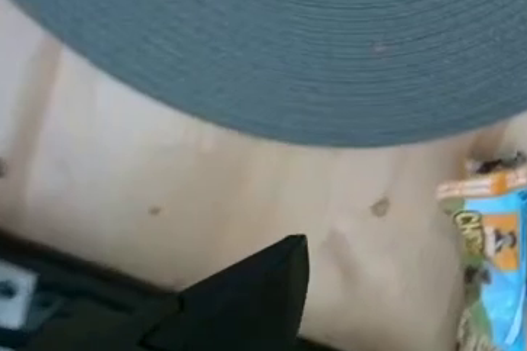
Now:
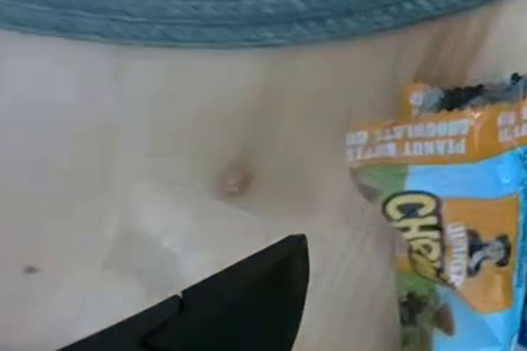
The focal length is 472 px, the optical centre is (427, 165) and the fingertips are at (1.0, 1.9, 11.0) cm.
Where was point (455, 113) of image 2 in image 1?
[487, 173]
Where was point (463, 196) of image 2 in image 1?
[492, 213]
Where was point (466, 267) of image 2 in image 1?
[495, 248]
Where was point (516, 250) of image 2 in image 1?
[519, 239]
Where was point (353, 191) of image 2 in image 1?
[439, 211]
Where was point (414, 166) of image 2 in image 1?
[468, 199]
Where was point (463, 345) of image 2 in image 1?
[496, 289]
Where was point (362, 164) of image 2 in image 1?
[443, 199]
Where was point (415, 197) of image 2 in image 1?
[469, 213]
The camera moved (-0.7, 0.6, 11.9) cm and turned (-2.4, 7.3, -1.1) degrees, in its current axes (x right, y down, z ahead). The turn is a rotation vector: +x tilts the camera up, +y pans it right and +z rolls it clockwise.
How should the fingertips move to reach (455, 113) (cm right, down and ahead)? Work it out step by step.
Same point in image 1: (487, 173)
Lens distortion: too large to triangulate
Estimated depth ≈ 9.5 cm
Right of the camera = (x - centre x) · depth / focal length = (455 - 427) · 9.5 / 472 = 0.6 cm
Down from the camera = (y - centre y) · depth / focal length = (113 - 165) · 9.5 / 472 = -1.0 cm
From the fingertips = (right, down, depth) - fingertips = (0.6, -1.0, 9.5) - (1.0, 1.9, 11.0) = (-0.4, -2.9, -1.5) cm
Would the fingertips close on that exact spot? no
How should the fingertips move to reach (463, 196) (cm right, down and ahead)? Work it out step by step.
Same point in image 1: (492, 213)
Lens distortion: small, but the shift is too small to rely on once the turn is undone
Estimated depth ≈ 10.0 cm
Right of the camera = (x - centre x) · depth / focal length = (463 - 427) · 10.0 / 472 = 0.8 cm
Down from the camera = (y - centre y) · depth / focal length = (196 - 165) · 10.0 / 472 = 0.7 cm
From the fingertips = (right, down, depth) - fingertips = (0.8, 0.7, 10.0) - (1.0, 1.9, 11.0) = (-0.2, -1.2, -1.0) cm
Would the fingertips close on that exact spot? maybe
